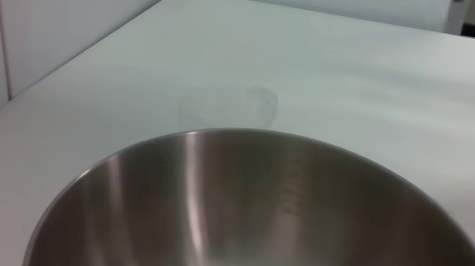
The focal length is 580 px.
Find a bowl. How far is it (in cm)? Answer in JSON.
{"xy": [184, 204], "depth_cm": 37.9}
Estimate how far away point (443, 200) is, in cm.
46.0
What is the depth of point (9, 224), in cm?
42.1
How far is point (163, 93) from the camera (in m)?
0.599
